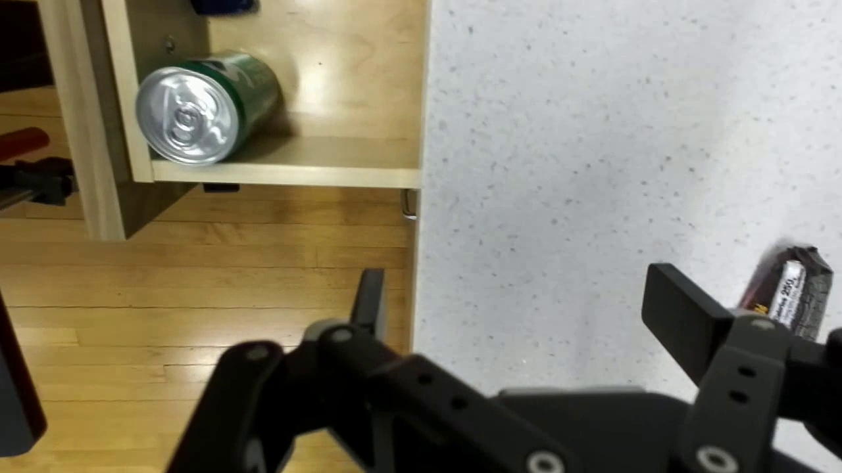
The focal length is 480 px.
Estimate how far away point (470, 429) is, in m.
0.076
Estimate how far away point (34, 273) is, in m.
1.157
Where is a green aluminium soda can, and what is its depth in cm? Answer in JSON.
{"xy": [206, 97], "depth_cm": 25.8}
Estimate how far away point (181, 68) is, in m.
0.251
